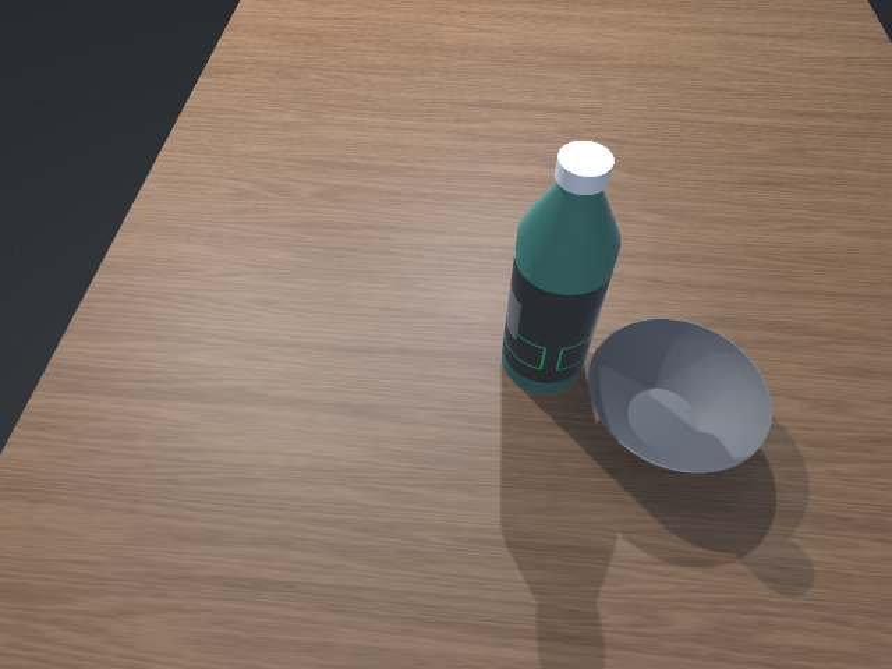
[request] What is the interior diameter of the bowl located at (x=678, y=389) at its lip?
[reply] 0.119 m
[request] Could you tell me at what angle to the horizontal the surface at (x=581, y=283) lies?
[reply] 90°
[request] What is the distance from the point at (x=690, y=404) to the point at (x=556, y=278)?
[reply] 0.171 m
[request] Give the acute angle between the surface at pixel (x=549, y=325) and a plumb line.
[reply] 0°
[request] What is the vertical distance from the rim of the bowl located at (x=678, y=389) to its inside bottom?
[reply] 0.040 m
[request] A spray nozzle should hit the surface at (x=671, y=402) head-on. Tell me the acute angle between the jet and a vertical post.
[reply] 0°
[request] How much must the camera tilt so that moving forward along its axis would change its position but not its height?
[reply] 54°
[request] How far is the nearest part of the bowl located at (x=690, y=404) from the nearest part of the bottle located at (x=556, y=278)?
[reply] 0.006 m
